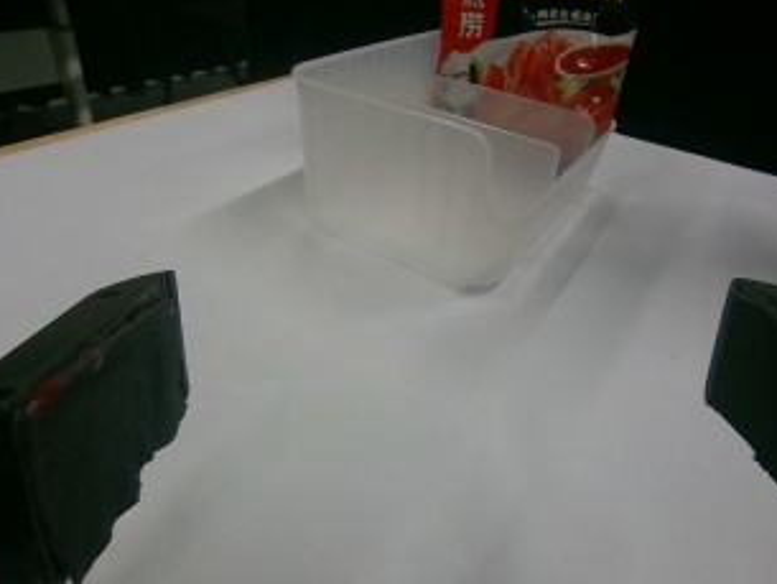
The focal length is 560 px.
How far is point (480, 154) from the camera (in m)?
0.253
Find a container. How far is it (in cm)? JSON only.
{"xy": [436, 189], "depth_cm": 27.7}
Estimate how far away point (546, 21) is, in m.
0.391
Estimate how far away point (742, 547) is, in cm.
19.6
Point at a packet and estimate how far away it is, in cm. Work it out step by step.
Location: (536, 26)
Opposite edges: (439, 70), (625, 70)
Apparent span = 625 - 439 = 186 px
Actual span ≈ 13.5 cm
Depth = focal length · actual span / apparent span = 560 · 13.5 / 186 = 40.6 cm
